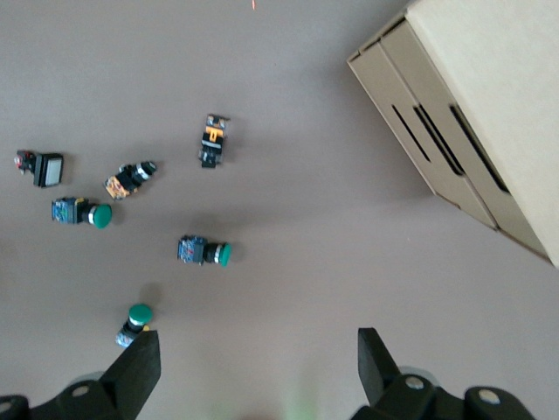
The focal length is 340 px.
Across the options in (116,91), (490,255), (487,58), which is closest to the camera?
(487,58)

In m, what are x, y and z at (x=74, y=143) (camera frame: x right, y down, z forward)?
(-0.314, -0.102, 0.508)

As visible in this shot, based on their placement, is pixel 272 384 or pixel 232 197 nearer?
pixel 232 197

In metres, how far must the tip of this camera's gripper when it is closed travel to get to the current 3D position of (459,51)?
0.231

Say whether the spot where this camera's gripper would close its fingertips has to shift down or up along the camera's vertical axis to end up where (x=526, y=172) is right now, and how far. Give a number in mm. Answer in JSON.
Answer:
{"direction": "up", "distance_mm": 90}

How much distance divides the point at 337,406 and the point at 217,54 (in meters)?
0.653

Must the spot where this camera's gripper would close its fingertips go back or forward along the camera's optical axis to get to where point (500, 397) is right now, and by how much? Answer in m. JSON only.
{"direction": "back", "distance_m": 0.071}

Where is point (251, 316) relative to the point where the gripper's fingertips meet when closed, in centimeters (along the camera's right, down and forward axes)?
(-4.3, 12.4, 43.0)

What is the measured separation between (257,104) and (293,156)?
9.2 cm

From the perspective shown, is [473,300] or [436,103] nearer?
[436,103]

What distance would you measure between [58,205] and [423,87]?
0.518 m

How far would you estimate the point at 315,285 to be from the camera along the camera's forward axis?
0.573 metres

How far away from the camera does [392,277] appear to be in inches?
22.30

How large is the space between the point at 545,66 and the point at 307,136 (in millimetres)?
301

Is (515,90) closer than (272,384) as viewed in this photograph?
Yes

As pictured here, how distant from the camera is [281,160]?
0.512 m

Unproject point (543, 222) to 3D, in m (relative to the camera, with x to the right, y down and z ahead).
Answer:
(0.213, 0.009, 0.272)

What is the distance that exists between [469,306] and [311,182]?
35.4 cm

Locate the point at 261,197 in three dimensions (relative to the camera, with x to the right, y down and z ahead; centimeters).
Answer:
(-3.1, -2.2, 52.9)

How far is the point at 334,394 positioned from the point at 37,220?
610 millimetres

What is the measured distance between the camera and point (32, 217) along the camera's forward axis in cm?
54.5

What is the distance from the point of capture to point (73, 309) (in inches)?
23.43

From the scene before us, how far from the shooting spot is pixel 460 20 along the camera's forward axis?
0.230 metres

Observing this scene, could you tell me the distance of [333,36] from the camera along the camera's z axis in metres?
0.460

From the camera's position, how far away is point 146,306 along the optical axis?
0.584 metres

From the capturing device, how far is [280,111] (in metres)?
0.490

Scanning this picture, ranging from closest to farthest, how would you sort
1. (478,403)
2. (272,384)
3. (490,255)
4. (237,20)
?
(478,403), (237,20), (490,255), (272,384)
